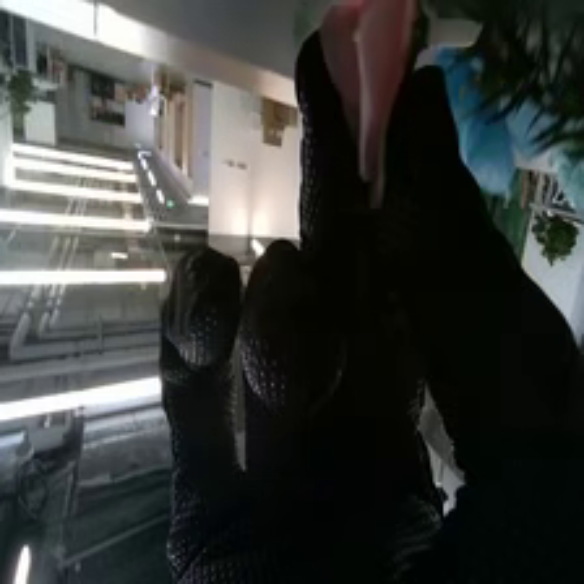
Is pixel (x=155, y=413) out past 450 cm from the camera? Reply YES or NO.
NO.
